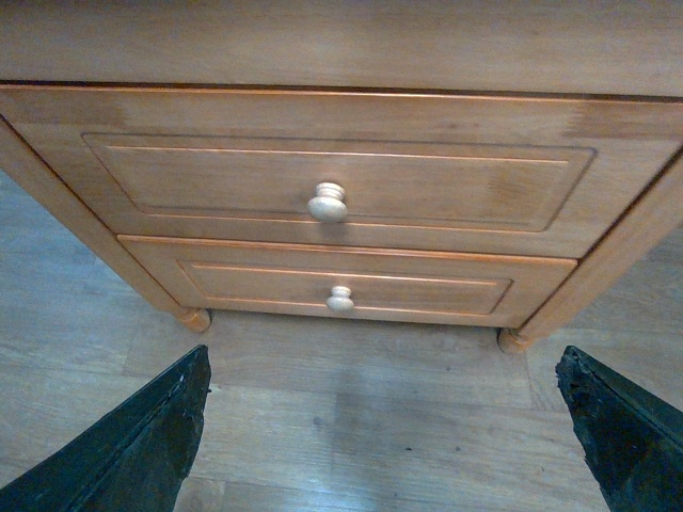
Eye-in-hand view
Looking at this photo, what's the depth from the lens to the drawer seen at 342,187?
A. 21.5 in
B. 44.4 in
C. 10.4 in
C. 10.4 in
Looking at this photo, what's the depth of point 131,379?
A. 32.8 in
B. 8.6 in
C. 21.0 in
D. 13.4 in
C. 21.0 in
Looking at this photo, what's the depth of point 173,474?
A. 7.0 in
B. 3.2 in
B. 3.2 in
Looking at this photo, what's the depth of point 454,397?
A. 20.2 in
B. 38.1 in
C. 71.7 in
A. 20.2 in
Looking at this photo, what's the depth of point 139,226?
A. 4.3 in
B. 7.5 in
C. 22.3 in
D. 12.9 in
D. 12.9 in
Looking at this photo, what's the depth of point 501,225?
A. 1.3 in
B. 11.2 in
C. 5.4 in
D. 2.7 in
B. 11.2 in
